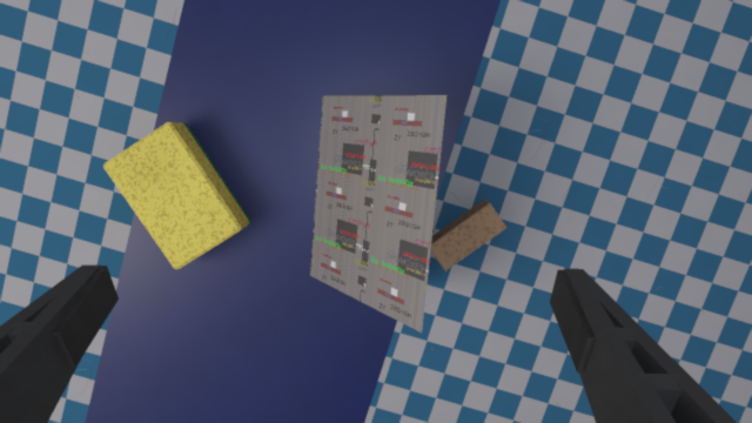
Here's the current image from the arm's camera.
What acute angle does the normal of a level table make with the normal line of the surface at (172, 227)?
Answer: Approx. 0 degrees.
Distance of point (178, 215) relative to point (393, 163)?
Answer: Approx. 163 millimetres.
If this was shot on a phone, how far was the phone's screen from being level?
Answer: Approx. 9 degrees.
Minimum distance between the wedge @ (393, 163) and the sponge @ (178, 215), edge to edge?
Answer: Approx. 49 millimetres.
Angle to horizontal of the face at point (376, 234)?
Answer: Approx. 52 degrees.
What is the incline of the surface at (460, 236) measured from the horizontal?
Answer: Approx. 0 degrees.
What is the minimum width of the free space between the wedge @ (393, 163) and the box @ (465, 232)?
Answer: Approx. 8 millimetres.
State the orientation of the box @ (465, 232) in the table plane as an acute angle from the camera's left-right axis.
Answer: Approx. 36 degrees.
